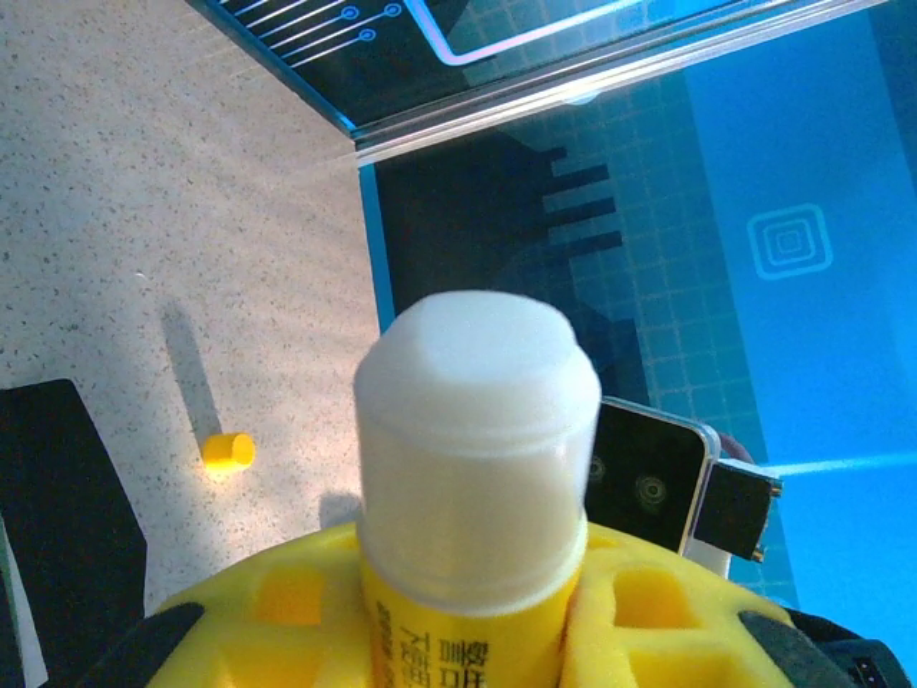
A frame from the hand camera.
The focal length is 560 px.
Prompt: Can the hand, opened 0.9 cm, get around the white cap? (Y/N)
Response: N

Prompt: How long does the white cap measure from end to end?
Response: roughly 2.9 cm

Prompt: The white cap — depth?
Response: roughly 4.4 cm

